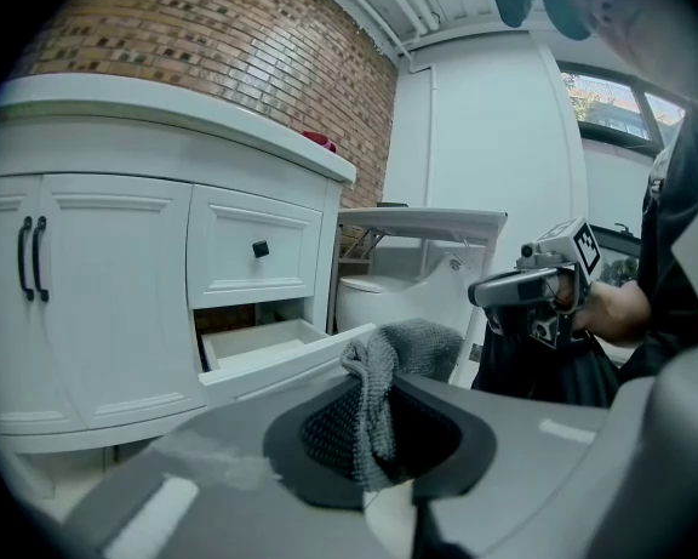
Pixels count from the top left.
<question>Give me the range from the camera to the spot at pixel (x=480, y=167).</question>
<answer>approx. 90.7 centimeters</answer>
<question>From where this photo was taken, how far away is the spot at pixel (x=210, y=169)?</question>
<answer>approx. 26.1 centimeters</answer>
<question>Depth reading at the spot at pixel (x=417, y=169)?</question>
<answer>approx. 118.7 centimeters</answer>
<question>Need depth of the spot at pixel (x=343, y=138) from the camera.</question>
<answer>approx. 100.1 centimeters</answer>
